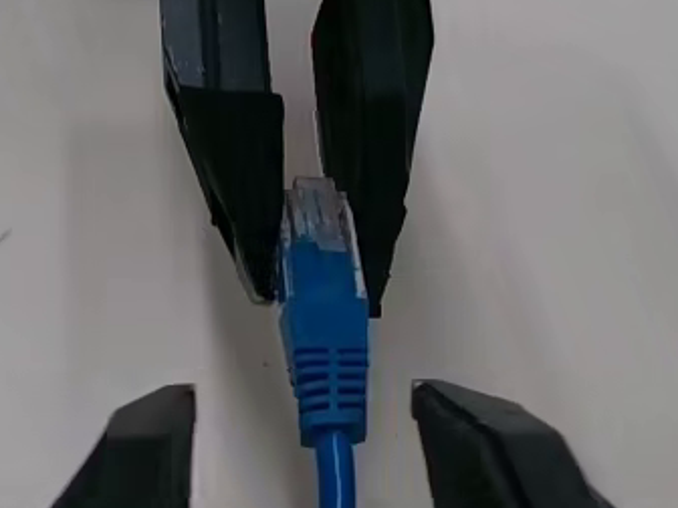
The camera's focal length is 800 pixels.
The estimated depth of the surface at column 638, row 123 from the camera is 25 cm.
Depth-wise, of the surface at column 273, row 484 and the surface at column 342, row 311, the nearer is the surface at column 342, row 311.
The camera sees the surface at column 19, row 315 at a depth of 18 cm.
Measured point to point, the surface at column 273, row 484 and the surface at column 19, row 315 are 7 cm apart.
The distance from the camera to the surface at column 136, row 504 is 7 cm.
Between the surface at column 642, row 394 and the surface at column 224, row 180, the one that comes first in depth is the surface at column 224, row 180.
The segment joining the surface at column 638, row 123 and the surface at column 136, row 504 has a length of 22 cm.
